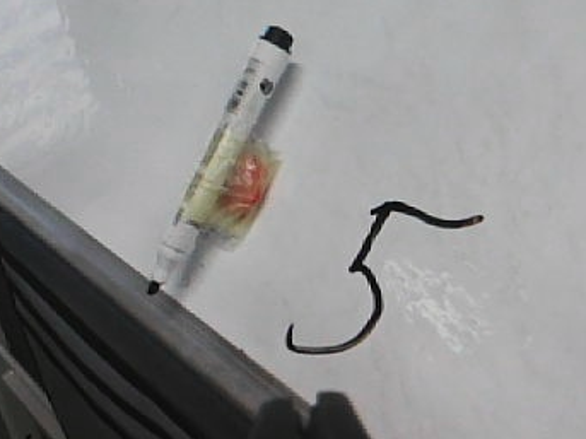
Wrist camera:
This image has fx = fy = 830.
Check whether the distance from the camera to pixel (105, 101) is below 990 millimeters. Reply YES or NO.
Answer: YES
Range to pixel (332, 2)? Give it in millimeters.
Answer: It's roughly 383 millimeters from the lens.
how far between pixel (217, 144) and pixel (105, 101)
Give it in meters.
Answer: About 0.138 meters apart.
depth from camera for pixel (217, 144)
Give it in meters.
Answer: Roughly 0.373 meters.
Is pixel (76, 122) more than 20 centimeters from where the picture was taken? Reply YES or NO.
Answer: YES
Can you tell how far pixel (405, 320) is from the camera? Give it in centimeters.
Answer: The depth is 31.7 centimeters.
